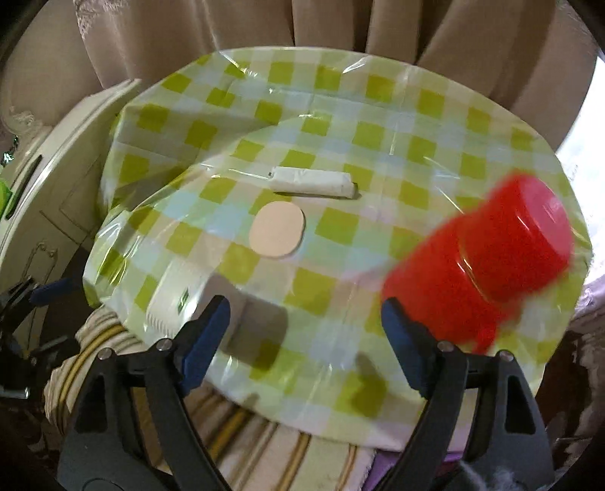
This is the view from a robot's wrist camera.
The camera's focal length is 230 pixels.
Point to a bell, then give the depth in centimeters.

I can't spot any bell.

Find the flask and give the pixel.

(488,261)

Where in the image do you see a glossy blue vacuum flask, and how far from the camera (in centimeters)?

I don't see any glossy blue vacuum flask in this image.

